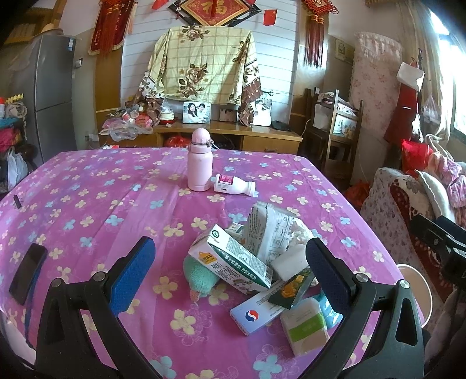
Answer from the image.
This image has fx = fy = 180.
Query: Estimate depth: the flat medicine box. In inches, please. Leave out the unit.
Result: 8.1
Query: Jaw opening for the small bottle (inches)? Leave out the unit.
Result: 1.9
Query: I'd like to know which is nearer the camera: the knitted toy or the standing pouch.
Result: knitted toy
Query: How far from the knitted toy located at x=201, y=277 is the flat medicine box located at x=256, y=312 (inches)? Leave out the unit.
Result: 3.6
Query: How much length does the small bottle have (inches)? Leave out the unit.
Result: 4.4
Query: Work out which of the milk carton and the upright flask is closer to the camera.
Result: milk carton
